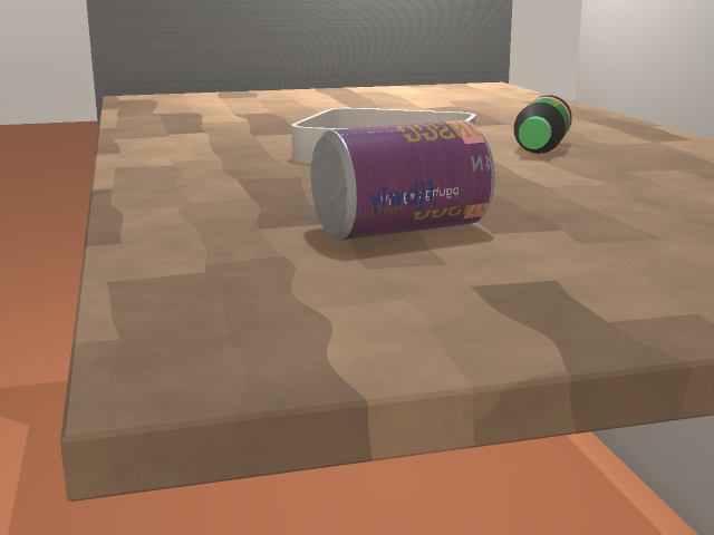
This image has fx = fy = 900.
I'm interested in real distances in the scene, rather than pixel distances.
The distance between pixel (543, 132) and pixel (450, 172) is 11.9 inches.
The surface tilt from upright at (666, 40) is 0°.
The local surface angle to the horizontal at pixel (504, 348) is 0°.
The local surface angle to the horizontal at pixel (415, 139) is 33°.
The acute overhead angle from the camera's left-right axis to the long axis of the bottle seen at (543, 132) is 71°.
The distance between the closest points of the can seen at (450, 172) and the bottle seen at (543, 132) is 8.9 inches.
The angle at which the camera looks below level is 18°.
